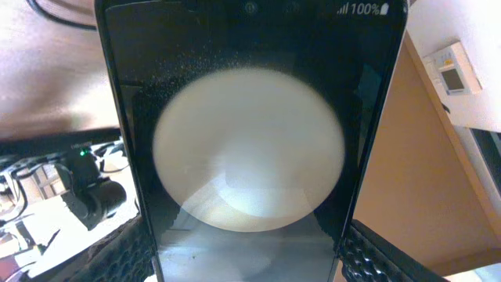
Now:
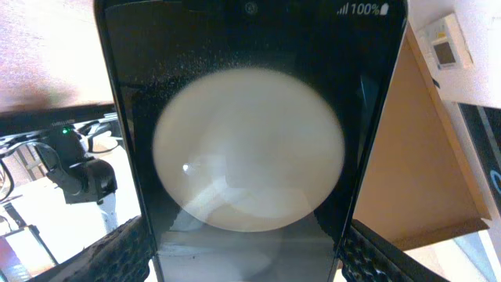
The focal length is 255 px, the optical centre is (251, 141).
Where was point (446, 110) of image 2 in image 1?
[458, 135]
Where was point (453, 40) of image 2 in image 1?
[460, 67]
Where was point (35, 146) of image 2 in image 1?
[54, 167]
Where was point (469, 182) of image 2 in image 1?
[486, 210]
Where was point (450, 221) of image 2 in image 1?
[468, 250]
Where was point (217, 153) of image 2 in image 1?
moved
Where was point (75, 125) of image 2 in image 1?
[92, 147]
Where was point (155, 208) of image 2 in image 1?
on the gripper
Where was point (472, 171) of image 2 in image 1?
[489, 198]
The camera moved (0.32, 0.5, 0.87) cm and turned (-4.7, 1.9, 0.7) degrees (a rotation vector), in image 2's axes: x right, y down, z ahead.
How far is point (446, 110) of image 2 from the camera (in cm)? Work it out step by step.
Match in image 1: (458, 135)
Lens distortion: small
Corrected for the turn = (458, 135) rotated by (4.7, -1.9, -0.7) degrees = (445, 112)
Parallax in y = 112 - 110 = 2 px, too small to triangulate
Depth by eye: about 78.0 cm
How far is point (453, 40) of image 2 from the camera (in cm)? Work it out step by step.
Match in image 1: (460, 67)
Lens distortion: small
Corrected for the turn = (460, 67) rotated by (4.7, -1.9, -0.7) degrees = (451, 43)
Parallax in y = 43 - 40 = 3 px, too small to triangulate
Depth by eye: about 55.5 cm
